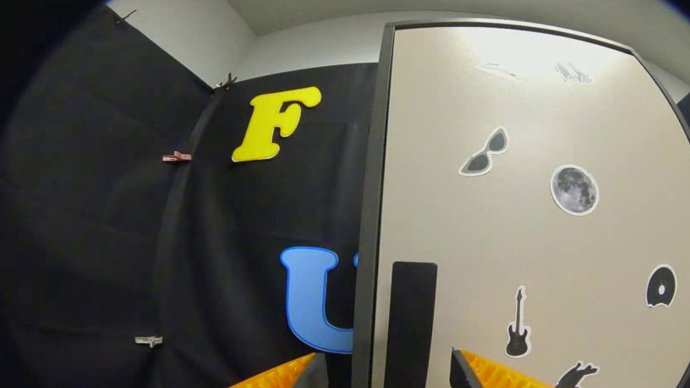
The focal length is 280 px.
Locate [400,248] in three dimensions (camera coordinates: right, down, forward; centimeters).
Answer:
(4.3, 4.8, 20.6)

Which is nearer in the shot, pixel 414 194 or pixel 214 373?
pixel 414 194

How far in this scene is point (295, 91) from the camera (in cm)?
92.6

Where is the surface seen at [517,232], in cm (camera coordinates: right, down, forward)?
(13.0, 2.9, 17.4)

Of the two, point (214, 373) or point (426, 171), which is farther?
point (214, 373)

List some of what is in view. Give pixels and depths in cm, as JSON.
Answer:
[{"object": "cabinet door", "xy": [537, 260], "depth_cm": 15.9}]

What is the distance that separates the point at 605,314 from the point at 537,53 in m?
0.321

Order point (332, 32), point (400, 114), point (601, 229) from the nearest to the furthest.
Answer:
point (601, 229) < point (400, 114) < point (332, 32)

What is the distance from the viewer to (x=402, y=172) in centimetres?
22.9

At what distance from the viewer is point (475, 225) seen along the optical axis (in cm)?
18.9

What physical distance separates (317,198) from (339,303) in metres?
0.322

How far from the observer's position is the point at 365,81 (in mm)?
880

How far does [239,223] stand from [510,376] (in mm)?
792

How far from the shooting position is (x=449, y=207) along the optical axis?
20.2 cm

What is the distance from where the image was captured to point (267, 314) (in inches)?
25.78

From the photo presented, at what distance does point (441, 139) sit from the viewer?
226 millimetres

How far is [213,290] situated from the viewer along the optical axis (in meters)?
0.708

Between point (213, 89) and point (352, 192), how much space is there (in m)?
0.912
